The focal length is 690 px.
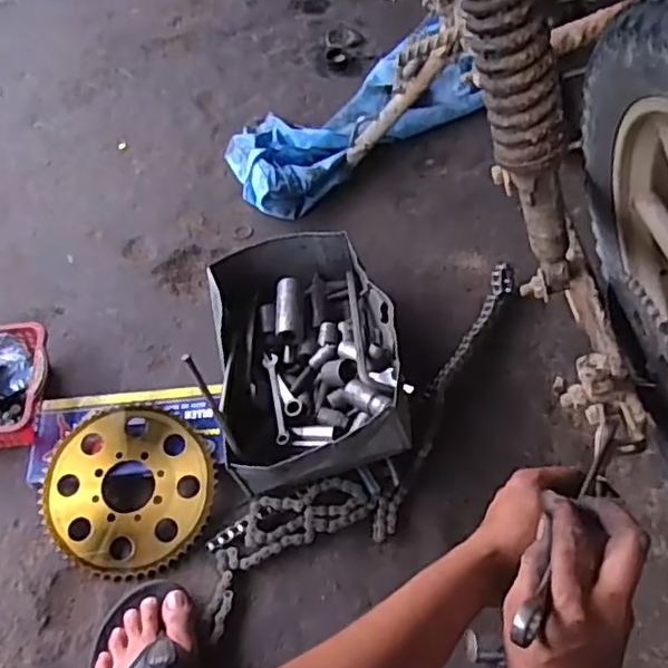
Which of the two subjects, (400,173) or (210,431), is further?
(400,173)

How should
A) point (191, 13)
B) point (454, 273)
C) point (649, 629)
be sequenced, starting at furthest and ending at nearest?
point (191, 13), point (454, 273), point (649, 629)

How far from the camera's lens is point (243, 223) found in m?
1.084

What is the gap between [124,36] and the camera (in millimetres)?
1409

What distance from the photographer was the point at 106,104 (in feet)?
4.249

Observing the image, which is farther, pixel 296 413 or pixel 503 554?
pixel 296 413

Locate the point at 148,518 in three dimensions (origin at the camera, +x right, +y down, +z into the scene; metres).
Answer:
(-0.216, 0.215, 0.783)

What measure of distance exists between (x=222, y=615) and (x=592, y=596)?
1.426 ft

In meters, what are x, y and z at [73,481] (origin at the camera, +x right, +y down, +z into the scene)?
(-0.312, 0.177, 0.805)

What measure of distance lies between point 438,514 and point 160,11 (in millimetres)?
1202

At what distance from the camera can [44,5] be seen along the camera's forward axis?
4.897ft

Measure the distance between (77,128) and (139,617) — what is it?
0.895m

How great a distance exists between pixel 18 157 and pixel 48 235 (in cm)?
21.7

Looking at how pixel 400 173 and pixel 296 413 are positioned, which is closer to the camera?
pixel 296 413

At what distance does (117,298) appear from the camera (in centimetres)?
101.2

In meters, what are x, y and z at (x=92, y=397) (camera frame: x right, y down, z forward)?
(-0.310, 0.082, 0.869)

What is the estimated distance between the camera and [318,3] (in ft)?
4.842

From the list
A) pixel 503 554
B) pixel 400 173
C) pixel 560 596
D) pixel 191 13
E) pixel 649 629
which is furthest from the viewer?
pixel 191 13

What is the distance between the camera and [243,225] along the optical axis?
108.1cm

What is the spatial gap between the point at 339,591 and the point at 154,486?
24.9 centimetres

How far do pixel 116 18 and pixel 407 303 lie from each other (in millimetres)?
940

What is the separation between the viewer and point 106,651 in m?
0.685

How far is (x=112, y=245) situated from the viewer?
106.4cm
